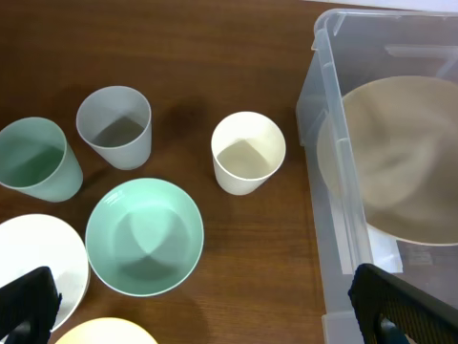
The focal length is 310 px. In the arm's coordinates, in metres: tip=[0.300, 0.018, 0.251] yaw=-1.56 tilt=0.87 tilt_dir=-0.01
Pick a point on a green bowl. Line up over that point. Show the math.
Green bowl: at (144, 228)
Going straight down, the gripper lands at: (199, 300)
Offset right in the image ≈ -0.066 m
Offset up in the image ≈ 0.078 m
Image right, in the arm's axes = (cos(yaw), sin(yaw)) = (cos(-1.56), sin(-1.56)) = (0.011, -1.000)
Image up, in the arm's axes = (-sin(yaw), cos(yaw)) = (1.000, 0.011)
Move = offset right × image right + offset up × image up = -0.066 × (0.011, -1.000) + 0.078 × (1.000, 0.011) = (0.077, 0.067) m
Goal = tip + move = (0.300, 0.018) + (0.077, 0.067) = (0.377, 0.085) m
Length of the move = √(0.077² + 0.067²) = 0.102 m
Lined up already (within 0.02 m)? 0.102 ≥ 0.02, so no
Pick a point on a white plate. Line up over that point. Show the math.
White plate: at (33, 242)
Going straight down, the gripper lands at: (199, 300)
Offset right in the image ≈ -0.181 m
Offset up in the image ≈ 0.056 m
Image right, in the arm's axes = (cos(yaw), sin(yaw)) = (cos(-1.56), sin(-1.56)) = (0.011, -1.000)
Image up, in the arm's axes = (-sin(yaw), cos(yaw)) = (1.000, 0.011)
Move = offset right × image right + offset up × image up = -0.181 × (0.011, -1.000) + 0.056 × (1.000, 0.011) = (0.054, 0.182) m
Goal = tip + move = (0.300, 0.018) + (0.054, 0.182) = (0.354, 0.200) m
Length of the move = √(0.054² + 0.182²) = 0.190 m
Lined up already (within 0.02 m)? 0.190 ≥ 0.02, so no
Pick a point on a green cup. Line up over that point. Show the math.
Green cup: at (33, 166)
Going straight down, the gripper lands at: (199, 300)
Offset right in the image ≈ -0.199 m
Offset up in the image ≈ 0.144 m
Image right, in the arm's axes = (cos(yaw), sin(yaw)) = (cos(-1.56), sin(-1.56)) = (0.011, -1.000)
Image up, in the arm's axes = (-sin(yaw), cos(yaw)) = (1.000, 0.011)
Move = offset right × image right + offset up × image up = -0.199 × (0.011, -1.000) + 0.144 × (1.000, 0.011) = (0.142, 0.201) m
Goal = tip + move = (0.300, 0.018) + (0.142, 0.201) = (0.442, 0.219) m
Length of the move = √(0.142² + 0.201²) = 0.246 m
Lined up already (within 0.02 m)? 0.246 ≥ 0.02, so no
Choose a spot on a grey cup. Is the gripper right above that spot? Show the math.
Grey cup: at (114, 111)
Going straight down, the gripper lands at: (199, 300)
Offset right in the image ≈ -0.105 m
Offset up in the image ≈ 0.206 m
Image right, in the arm's axes = (cos(yaw), sin(yaw)) = (cos(-1.56), sin(-1.56)) = (0.011, -1.000)
Image up, in the arm's axes = (-sin(yaw), cos(yaw)) = (1.000, 0.011)
Move = offset right × image right + offset up × image up = -0.105 × (0.011, -1.000) + 0.206 × (1.000, 0.011) = (0.205, 0.107) m
Goal = tip + move = (0.300, 0.018) + (0.205, 0.107) = (0.505, 0.125) m
Length of the move = √(0.205² + 0.107²) = 0.231 m
Lined up (within 0.02 m)? 0.231 ≥ 0.02, so no
